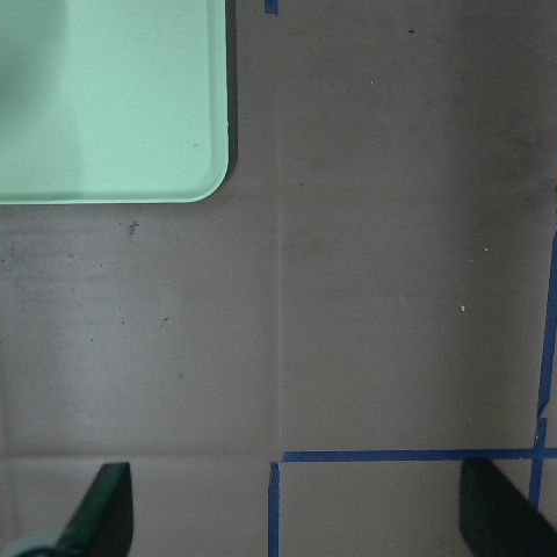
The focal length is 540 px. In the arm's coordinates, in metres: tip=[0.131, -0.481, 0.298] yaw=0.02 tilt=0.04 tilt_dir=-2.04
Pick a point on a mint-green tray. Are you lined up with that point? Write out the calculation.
Mint-green tray: at (69, 101)
Where the gripper would land: (274, 303)
Gap right in the image ≈ -0.162 m
Gap up in the image ≈ 0.166 m
Image right, in the arm's axes = (cos(yaw), sin(yaw)) = (cos(0.02), sin(0.02)) = (1.000, 0.020)
Image up, in the arm's axes = (-sin(yaw), cos(yaw)) = (-0.020, 1.000)
Move = gap right · image right + gap up · image up = -0.162 · (1.000, 0.020) + 0.166 · (-0.020, 1.000) = (-0.165, 0.163) m
New position = tip + move = (0.131, -0.481) + (-0.165, 0.163) = (-0.034, -0.318) m
Length of the move = √((-0.165)² + 0.163²) = 0.232 m
Lined up (within 0.02 m)? 0.232 ≥ 0.02, so no
